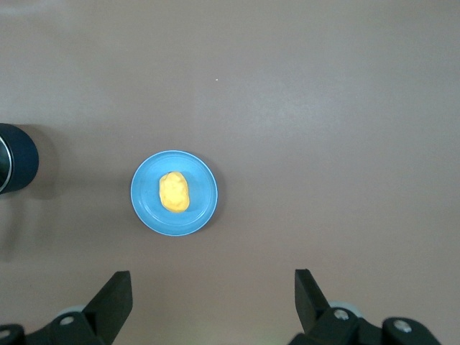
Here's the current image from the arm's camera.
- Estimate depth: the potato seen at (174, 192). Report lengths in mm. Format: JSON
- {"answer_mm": 592}
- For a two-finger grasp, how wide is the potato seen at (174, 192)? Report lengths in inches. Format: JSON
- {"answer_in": 2.4}
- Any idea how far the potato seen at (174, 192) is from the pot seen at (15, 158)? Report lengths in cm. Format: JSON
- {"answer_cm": 33.6}
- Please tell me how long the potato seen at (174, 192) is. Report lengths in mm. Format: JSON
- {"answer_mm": 88}
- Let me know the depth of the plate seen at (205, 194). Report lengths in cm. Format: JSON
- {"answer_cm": 63.4}
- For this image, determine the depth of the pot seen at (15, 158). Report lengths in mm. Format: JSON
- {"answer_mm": 572}
